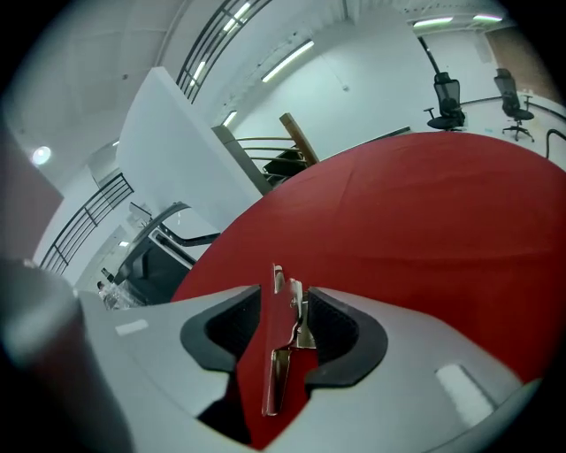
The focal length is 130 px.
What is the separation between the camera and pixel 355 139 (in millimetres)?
2503

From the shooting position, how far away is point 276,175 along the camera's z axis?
229.9cm

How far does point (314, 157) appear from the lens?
79.68 inches

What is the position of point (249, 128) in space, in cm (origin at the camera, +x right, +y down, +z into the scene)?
(-90.1, -251.5, 305.2)

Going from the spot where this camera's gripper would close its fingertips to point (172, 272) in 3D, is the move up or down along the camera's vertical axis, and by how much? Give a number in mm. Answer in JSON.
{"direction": "down", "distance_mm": 233}

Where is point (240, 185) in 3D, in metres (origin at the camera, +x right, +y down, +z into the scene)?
(-0.298, -0.266, 0.885)

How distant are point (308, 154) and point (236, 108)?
2415 mm

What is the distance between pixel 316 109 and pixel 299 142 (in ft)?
4.533

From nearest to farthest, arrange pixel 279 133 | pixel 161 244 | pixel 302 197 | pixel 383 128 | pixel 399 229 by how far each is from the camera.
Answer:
pixel 399 229 < pixel 302 197 < pixel 161 244 < pixel 383 128 < pixel 279 133

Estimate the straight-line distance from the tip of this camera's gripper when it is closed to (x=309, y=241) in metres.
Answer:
0.133

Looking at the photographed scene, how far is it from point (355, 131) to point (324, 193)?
3182 millimetres

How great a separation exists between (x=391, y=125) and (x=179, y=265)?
3.915m

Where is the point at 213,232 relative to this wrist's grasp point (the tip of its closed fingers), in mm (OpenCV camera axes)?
(-514, 10, 817)

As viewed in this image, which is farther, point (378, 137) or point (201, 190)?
point (378, 137)

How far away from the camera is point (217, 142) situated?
0.779m

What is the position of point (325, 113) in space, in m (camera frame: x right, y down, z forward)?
(0.910, -2.387, 2.350)

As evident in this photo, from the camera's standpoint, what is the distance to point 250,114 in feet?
9.188

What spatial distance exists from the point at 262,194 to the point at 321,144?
2707 mm

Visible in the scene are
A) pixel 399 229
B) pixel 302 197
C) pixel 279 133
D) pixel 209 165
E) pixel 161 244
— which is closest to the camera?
pixel 399 229

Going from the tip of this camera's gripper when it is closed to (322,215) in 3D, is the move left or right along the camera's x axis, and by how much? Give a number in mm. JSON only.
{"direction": "right", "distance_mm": 84}

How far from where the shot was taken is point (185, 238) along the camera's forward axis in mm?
735

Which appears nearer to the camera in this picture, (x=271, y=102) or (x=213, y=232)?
(x=213, y=232)

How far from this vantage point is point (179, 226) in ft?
2.416

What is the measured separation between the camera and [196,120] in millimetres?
669

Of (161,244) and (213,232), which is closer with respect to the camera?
(161,244)

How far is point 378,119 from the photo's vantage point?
6.580ft

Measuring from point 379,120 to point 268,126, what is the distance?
256.6 centimetres
